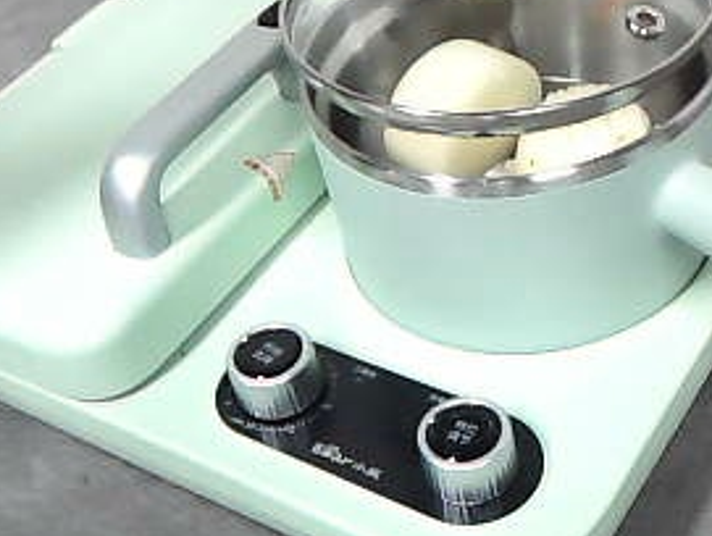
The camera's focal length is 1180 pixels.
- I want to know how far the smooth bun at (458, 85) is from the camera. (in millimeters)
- The smooth bun at (458, 85) sits about 435 mm away.
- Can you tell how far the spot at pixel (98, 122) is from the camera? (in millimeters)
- About 546 mm.
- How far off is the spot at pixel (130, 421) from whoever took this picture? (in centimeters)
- 45.7 cm.
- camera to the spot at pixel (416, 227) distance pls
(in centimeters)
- 41.6 cm, roughly.
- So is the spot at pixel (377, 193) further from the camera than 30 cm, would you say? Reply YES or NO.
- YES
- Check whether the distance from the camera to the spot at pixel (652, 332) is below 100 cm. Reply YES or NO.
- YES
